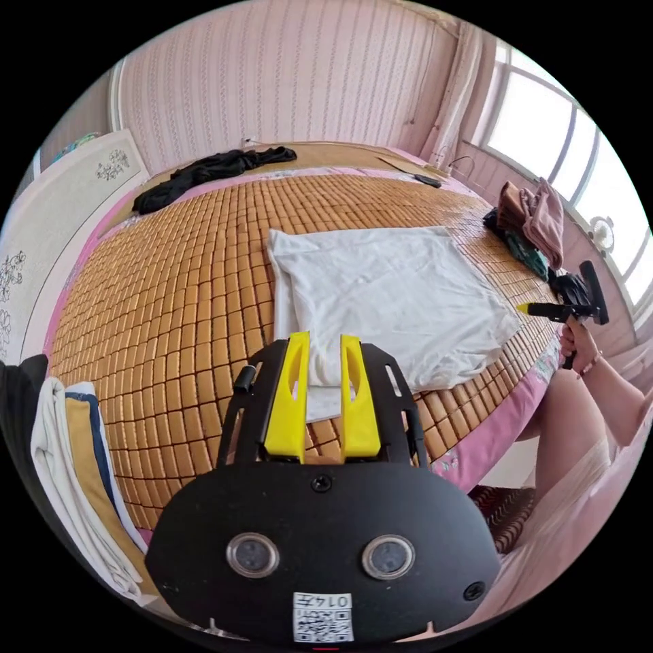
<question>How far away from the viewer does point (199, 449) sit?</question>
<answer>6.2 inches.</answer>
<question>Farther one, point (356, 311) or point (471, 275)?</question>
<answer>That would be point (471, 275).</answer>
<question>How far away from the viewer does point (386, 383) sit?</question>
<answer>I'd estimate 3.4 inches.</answer>
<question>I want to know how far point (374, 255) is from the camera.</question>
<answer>Looks like 13.2 inches.</answer>
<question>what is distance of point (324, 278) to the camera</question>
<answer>The depth is 11.4 inches.</answer>
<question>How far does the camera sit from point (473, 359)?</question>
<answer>9.7 inches or so.</answer>
